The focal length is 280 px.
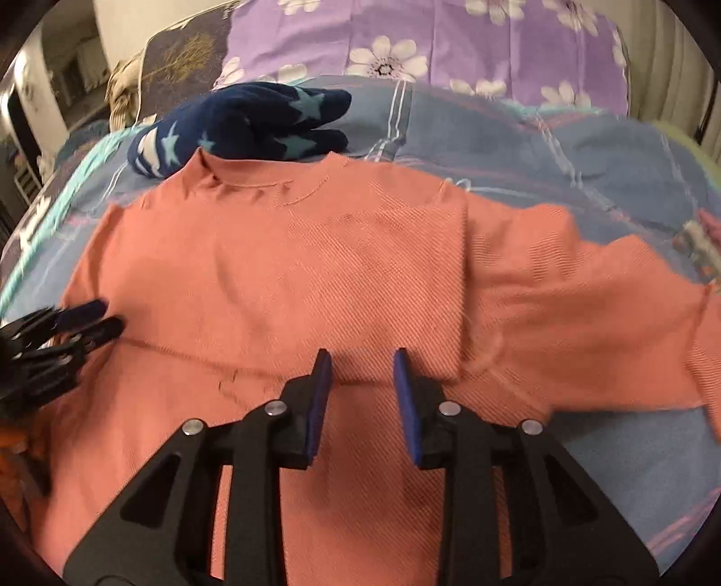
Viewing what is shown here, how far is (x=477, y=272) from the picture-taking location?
132 millimetres

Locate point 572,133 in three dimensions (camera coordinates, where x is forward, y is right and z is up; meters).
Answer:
(0.360, 0.413, 0.298)

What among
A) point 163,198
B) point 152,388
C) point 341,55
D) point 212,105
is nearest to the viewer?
point 152,388

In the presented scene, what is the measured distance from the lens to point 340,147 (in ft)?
1.106

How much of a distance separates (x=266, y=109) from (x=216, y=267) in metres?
0.167

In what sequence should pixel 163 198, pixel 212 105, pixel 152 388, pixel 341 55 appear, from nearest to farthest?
pixel 152 388, pixel 212 105, pixel 163 198, pixel 341 55

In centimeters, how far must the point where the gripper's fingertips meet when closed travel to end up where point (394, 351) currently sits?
1.8

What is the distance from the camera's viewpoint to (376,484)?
89 mm

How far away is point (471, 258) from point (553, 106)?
0.852 meters

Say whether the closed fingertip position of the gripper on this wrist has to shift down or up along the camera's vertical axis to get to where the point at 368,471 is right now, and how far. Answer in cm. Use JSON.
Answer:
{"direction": "down", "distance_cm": 3.8}

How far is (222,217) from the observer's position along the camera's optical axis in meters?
0.197

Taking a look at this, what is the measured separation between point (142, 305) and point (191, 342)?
66 millimetres

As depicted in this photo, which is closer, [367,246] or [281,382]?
[281,382]

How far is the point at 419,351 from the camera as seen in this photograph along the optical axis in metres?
0.117

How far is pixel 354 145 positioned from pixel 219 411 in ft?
1.160

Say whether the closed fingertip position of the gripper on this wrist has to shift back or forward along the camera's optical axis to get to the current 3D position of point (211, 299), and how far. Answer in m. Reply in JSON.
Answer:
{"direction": "forward", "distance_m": 0.026}

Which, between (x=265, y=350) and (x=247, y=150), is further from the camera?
(x=247, y=150)

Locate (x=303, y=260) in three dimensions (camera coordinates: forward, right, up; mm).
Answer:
(163, -34, 15)

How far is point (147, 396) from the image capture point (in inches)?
4.60

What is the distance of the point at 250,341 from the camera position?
137 millimetres

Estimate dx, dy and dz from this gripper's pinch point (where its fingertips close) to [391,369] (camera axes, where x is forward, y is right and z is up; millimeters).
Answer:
(-13, 12, 0)

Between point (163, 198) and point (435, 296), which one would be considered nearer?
point (435, 296)

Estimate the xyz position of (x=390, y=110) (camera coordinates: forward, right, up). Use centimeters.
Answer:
(39.1, 4.8, 28.9)

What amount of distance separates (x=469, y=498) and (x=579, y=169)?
1.665 feet

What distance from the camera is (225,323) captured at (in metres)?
0.144

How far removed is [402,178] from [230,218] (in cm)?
13.5

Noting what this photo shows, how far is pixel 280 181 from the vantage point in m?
0.215
